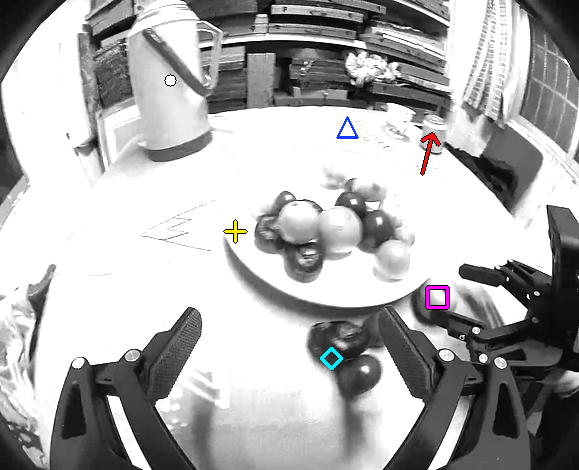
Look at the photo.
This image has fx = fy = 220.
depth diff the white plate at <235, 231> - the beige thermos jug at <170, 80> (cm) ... -5
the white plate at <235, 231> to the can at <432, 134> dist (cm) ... 52
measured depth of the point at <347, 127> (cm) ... 50
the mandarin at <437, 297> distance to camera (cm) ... 17
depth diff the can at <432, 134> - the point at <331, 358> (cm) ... 27
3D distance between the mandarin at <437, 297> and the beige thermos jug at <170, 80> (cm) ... 50
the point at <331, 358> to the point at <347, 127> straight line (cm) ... 54
